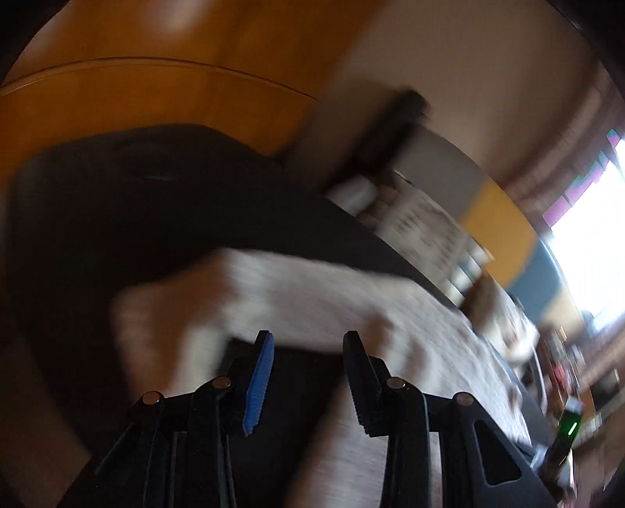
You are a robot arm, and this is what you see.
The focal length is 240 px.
camera range to the point at 401,172: 0.863 m
distance from camera to the point at 268,451: 0.135 m
distance from the point at 268,451 to the point at 401,172: 0.994 m
distance between the point at 300,213 and the point at 434,389: 0.327 m
the point at 300,213 z distance from camera: 0.387 m
depth at the point at 305,476: 0.129 m
greater camera distance (the point at 434,389, the point at 384,393): the point at 434,389
the point at 286,412 depth estimate: 0.164 m
